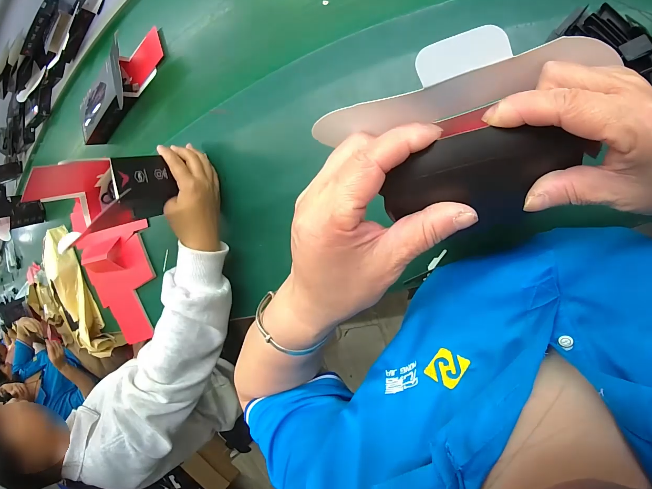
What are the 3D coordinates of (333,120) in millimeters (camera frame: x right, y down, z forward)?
(3, -63, 155)

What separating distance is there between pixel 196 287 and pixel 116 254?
328 millimetres

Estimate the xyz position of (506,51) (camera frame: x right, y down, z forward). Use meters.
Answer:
(0.073, -0.081, 0.101)

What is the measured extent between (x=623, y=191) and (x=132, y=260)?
0.675 m

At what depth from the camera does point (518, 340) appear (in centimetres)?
17.7

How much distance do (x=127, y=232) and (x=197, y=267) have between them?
0.280 m

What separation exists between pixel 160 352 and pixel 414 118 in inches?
16.92

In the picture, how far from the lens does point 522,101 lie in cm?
10.4

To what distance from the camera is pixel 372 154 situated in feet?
0.443

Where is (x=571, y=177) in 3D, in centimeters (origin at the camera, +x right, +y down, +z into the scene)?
(11.1, -3.1, 11.4)

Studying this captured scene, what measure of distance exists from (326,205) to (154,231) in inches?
18.92

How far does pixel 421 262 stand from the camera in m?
0.340

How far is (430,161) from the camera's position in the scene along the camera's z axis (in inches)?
5.79

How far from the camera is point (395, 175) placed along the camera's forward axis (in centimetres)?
15.6

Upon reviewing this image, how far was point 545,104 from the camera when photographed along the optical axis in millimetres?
96

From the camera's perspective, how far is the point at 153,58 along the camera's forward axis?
1.443 ft

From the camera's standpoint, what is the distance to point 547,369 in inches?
5.93

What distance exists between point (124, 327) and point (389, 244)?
2.359ft
